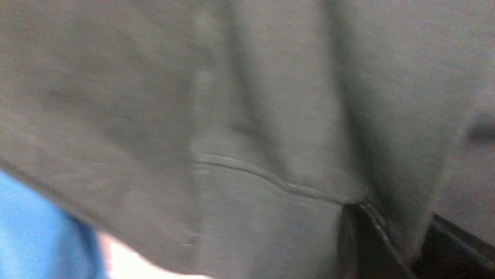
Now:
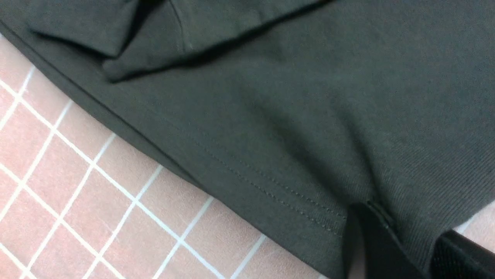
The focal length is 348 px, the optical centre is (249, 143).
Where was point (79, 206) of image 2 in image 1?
out of view
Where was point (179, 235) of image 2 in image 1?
out of view
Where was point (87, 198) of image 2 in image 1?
out of view
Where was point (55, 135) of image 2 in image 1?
out of view
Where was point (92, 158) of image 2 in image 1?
out of view
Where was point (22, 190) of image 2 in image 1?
out of view
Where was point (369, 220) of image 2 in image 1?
on the gripper
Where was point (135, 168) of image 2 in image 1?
out of view
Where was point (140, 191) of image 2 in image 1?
out of view
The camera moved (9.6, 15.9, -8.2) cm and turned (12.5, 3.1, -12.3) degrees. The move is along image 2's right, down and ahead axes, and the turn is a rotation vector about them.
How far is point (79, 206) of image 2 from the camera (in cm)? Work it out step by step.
Same point in image 1: out of view, so can't triangulate
Depth by eye ~ 24.0 cm
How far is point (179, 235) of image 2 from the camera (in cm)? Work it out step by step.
Same point in image 1: out of view, so can't triangulate
Depth by eye ~ 22.3 cm
